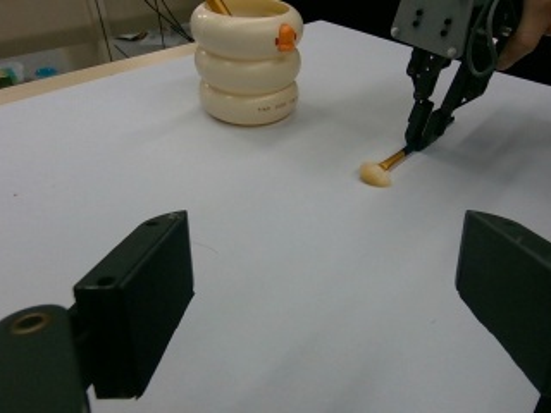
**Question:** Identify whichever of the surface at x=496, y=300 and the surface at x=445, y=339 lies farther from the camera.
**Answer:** surface at x=445, y=339

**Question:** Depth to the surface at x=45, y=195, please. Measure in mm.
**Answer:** 279

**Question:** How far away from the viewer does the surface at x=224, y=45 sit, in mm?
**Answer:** 320

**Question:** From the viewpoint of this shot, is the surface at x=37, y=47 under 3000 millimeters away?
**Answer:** yes

